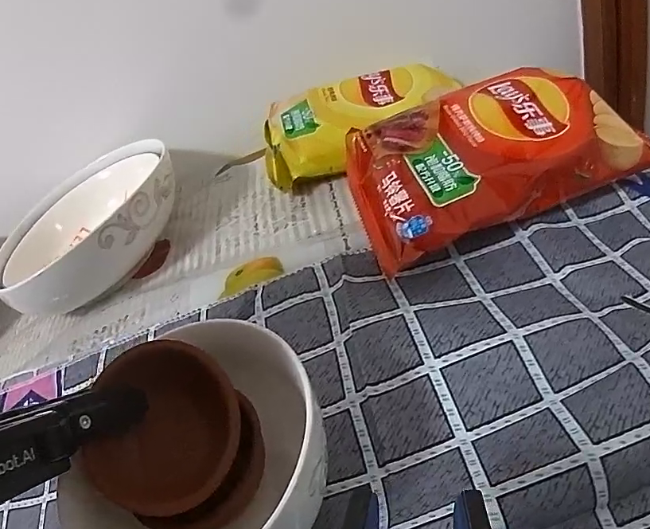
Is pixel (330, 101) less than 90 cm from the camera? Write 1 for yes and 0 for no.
1
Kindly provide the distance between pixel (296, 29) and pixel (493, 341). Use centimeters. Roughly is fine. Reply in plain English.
The estimated distance from pixel (493, 341) to pixel (296, 29) is 37 cm.
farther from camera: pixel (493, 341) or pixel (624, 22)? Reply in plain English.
Between pixel (493, 341) and pixel (624, 22), the more distant from the lens is pixel (624, 22).
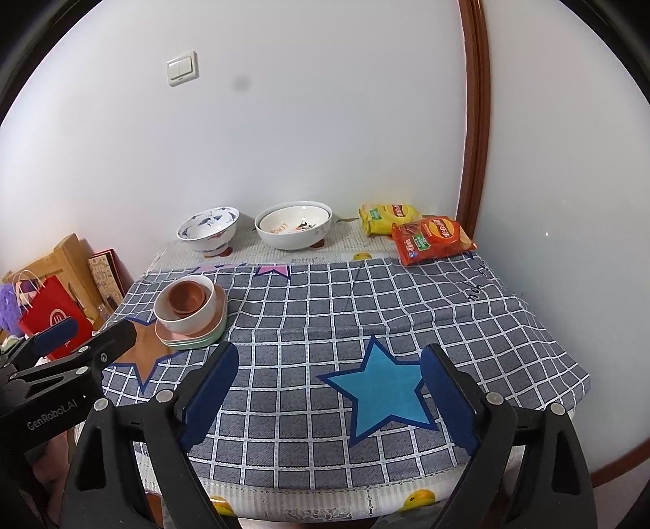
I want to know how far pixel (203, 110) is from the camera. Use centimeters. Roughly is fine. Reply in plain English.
The camera is separated from pixel (203, 110) by 51 cm.
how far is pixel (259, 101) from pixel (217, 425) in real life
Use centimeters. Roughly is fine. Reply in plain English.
The straight-line distance between pixel (217, 425) and pixel (259, 101) is 71 cm.
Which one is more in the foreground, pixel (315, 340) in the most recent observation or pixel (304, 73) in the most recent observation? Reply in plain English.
Of pixel (315, 340) in the most recent observation and pixel (304, 73) in the most recent observation, nearest the camera position is pixel (315, 340) in the most recent observation.
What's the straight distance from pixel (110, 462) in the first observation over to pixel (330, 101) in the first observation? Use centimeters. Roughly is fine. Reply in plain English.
Pixel (110, 462) in the first observation and pixel (330, 101) in the first observation sit about 32 cm from each other.
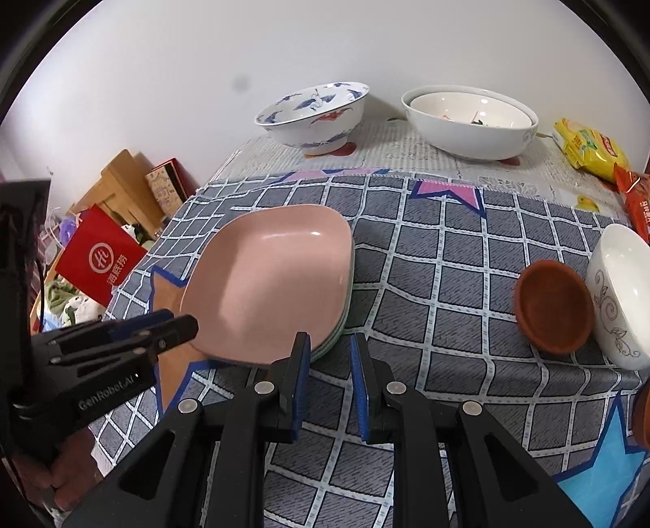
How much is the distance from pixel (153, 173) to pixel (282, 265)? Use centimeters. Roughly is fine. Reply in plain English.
The straight-line distance between pixel (153, 173) and pixel (282, 265) is 71 cm.
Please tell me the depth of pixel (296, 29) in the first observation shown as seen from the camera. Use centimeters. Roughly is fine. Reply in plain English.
Pixel (296, 29) in the first observation shown lies at roughly 44 cm from the camera.
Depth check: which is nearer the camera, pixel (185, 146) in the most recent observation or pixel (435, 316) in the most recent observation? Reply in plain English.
Comparing how far pixel (185, 146) in the most recent observation and pixel (435, 316) in the most recent observation are from the camera, the nearer is pixel (435, 316) in the most recent observation.
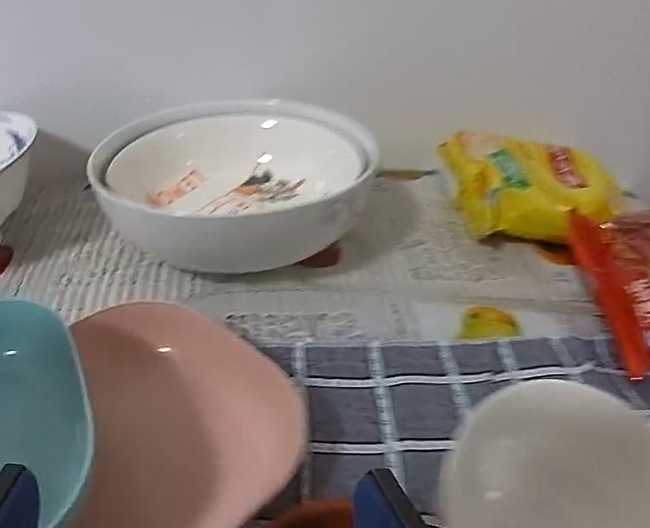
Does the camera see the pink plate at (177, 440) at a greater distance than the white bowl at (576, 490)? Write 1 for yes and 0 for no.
1
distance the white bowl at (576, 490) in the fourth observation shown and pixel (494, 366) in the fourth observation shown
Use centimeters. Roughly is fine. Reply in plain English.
The white bowl at (576, 490) in the fourth observation shown and pixel (494, 366) in the fourth observation shown sit about 10 cm from each other.
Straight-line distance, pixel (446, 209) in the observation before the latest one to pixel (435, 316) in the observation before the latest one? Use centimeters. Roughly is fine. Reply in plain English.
Pixel (446, 209) in the observation before the latest one and pixel (435, 316) in the observation before the latest one are 12 cm apart.
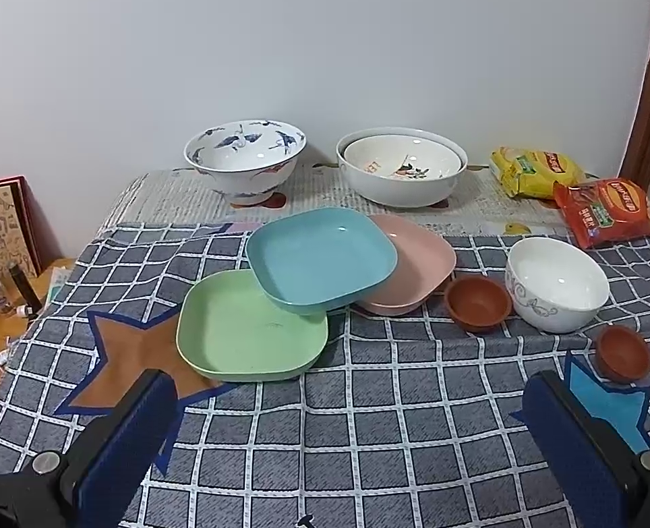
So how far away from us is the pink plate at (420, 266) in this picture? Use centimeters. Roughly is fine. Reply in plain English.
The pink plate at (420, 266) is at a depth of 49 cm.
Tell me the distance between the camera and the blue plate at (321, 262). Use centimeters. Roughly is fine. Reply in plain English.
The blue plate at (321, 262) is at a depth of 45 cm.
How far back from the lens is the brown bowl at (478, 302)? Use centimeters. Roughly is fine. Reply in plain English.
The depth at the brown bowl at (478, 302) is 43 cm.
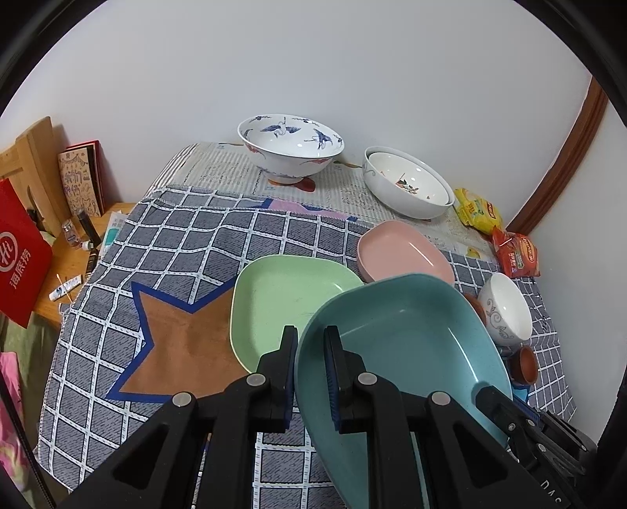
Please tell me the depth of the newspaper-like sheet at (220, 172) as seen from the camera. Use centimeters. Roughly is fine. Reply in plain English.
The newspaper-like sheet at (220, 172) is at a depth of 38 cm.
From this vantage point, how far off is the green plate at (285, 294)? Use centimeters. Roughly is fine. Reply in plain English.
The estimated depth of the green plate at (285, 294) from the camera is 26 cm.
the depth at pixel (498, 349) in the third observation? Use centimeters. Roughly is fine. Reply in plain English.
Pixel (498, 349) in the third observation sits 14 cm from the camera.
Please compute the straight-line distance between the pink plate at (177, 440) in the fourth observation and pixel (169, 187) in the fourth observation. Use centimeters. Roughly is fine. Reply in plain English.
The actual distance between the pink plate at (177, 440) in the fourth observation and pixel (169, 187) in the fourth observation is close to 23 cm.
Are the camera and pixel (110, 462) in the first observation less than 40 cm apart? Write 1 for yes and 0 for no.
1
